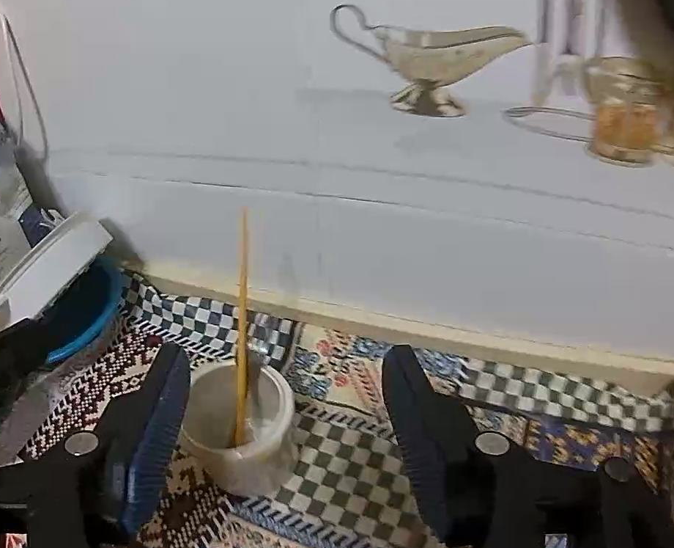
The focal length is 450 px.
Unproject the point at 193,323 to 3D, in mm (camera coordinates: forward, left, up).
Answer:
(498, 163, -59)

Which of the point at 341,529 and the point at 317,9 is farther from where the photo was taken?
the point at 341,529

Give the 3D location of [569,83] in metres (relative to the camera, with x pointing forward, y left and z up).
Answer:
(0.250, -0.157, 0.120)

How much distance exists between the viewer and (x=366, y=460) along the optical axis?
37.4cm

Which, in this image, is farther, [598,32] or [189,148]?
[189,148]

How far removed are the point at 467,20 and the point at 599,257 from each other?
0.21 m

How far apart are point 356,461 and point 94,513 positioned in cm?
34.1

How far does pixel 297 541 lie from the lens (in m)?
0.32

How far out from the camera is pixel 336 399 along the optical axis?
426mm

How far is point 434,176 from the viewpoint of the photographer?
13.06 inches

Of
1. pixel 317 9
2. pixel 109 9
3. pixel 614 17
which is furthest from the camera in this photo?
pixel 109 9

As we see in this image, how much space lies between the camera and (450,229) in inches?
14.14

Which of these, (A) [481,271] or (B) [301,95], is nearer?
(B) [301,95]

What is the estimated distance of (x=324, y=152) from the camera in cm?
34.9

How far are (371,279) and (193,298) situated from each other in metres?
0.22

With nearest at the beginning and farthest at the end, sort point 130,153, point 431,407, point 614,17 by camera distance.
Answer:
point 431,407
point 614,17
point 130,153

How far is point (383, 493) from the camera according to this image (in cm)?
35.0

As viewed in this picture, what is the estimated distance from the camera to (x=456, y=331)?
16.84 inches

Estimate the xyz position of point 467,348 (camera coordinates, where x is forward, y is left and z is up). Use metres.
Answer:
(0.421, -0.127, -0.072)

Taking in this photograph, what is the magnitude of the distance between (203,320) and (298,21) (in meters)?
0.34

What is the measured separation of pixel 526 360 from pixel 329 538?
24.1 cm

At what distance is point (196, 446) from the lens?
29.3cm

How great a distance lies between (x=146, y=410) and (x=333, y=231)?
325 millimetres
